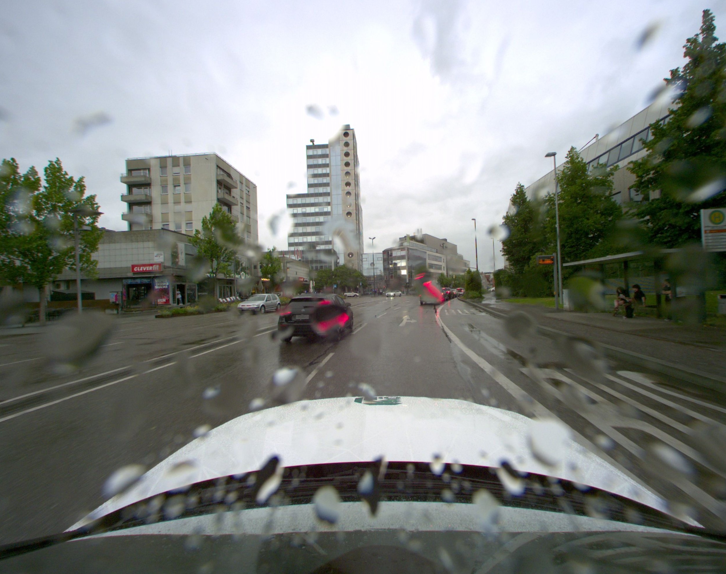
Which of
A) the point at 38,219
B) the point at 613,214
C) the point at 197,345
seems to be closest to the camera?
the point at 197,345

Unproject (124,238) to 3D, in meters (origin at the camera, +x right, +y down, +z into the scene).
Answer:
(-23.85, -4.80, 29.57)

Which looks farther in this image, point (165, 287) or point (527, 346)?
point (165, 287)

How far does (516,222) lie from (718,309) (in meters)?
26.2

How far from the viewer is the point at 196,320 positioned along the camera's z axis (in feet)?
53.1

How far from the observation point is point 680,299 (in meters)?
11.2

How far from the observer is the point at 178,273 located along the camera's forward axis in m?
30.0

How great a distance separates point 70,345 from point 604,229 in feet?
103

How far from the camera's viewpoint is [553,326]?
8.89 meters

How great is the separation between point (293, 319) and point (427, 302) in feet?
70.9

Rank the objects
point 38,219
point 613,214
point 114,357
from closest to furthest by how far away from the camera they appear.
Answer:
point 114,357
point 38,219
point 613,214

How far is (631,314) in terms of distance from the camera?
10980 millimetres

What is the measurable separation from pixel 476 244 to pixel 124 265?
149 feet

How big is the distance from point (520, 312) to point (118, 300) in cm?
3014

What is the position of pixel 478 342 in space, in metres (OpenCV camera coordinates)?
(3.14, 1.47, 7.52)

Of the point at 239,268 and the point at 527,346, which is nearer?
the point at 527,346

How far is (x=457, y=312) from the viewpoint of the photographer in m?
16.0

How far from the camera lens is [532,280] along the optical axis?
29117 mm

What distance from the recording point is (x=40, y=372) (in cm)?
593

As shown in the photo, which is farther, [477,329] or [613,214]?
[613,214]

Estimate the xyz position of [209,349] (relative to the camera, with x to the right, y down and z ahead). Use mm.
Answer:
(-4004, 1617, 7625)

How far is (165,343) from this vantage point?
8699 mm

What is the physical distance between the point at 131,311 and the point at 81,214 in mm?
11231
